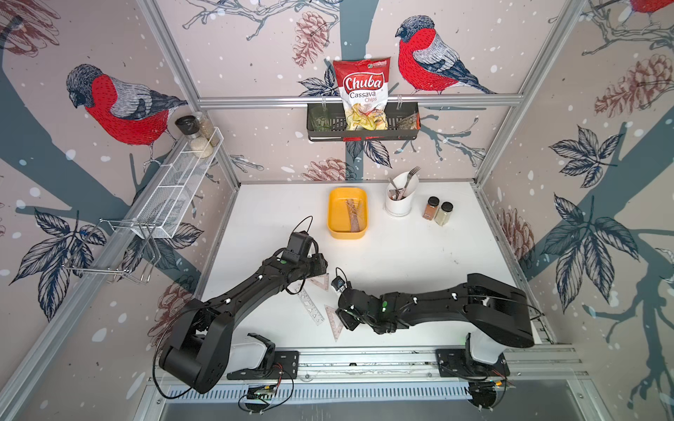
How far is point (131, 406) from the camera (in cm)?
69.8
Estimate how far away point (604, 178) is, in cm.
66.8
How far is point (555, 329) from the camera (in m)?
0.84
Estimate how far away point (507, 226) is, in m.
1.08
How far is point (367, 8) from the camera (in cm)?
76.4
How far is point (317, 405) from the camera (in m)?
0.69
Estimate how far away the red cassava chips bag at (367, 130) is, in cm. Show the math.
Endpoints: (347, 130), (387, 129)
Actual size ≈ 13.9 cm
Apparent size = √((387 - 347)² + (130 - 129)²) = 40 px
Focal length ≈ 260 px
Depth = focal length × actual size / apparent size = 260 × 13.9 / 40 = 90.3 cm
